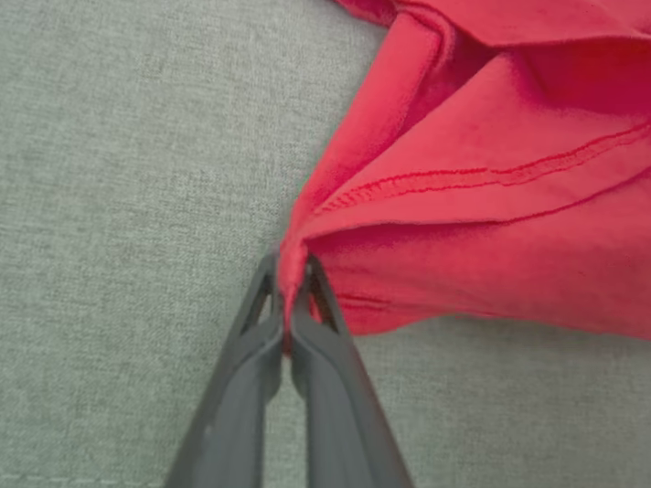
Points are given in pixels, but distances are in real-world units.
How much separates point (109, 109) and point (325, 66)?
0.086m

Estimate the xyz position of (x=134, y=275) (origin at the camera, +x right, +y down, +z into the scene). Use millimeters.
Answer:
(-55, 9, 123)

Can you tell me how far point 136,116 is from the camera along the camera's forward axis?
0.461 feet

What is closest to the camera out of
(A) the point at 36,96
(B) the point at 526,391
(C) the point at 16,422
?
(C) the point at 16,422

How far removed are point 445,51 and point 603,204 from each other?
8.0 cm

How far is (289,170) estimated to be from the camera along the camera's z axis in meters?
0.151

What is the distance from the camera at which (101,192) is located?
127 millimetres

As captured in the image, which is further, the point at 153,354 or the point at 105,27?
the point at 105,27

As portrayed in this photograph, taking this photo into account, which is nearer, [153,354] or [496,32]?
[153,354]

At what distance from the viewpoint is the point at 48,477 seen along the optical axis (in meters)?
0.109

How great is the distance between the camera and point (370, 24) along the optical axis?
200 millimetres

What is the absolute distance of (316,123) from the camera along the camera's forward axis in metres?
0.164

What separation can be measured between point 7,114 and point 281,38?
10.5cm

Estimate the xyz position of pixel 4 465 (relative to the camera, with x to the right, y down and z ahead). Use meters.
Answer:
(-0.082, 0.057, 0.106)

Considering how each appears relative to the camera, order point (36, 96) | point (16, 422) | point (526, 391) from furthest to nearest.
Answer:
point (526, 391) → point (36, 96) → point (16, 422)

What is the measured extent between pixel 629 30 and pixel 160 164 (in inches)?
6.82

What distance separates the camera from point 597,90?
176 mm

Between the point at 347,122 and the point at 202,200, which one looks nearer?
the point at 202,200

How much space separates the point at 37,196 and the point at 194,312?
57 millimetres

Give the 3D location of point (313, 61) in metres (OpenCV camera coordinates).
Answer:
(-0.005, -0.074, 0.177)

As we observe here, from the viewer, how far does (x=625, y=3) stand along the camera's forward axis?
22.8cm

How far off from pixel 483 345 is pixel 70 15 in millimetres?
188

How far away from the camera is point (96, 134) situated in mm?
133
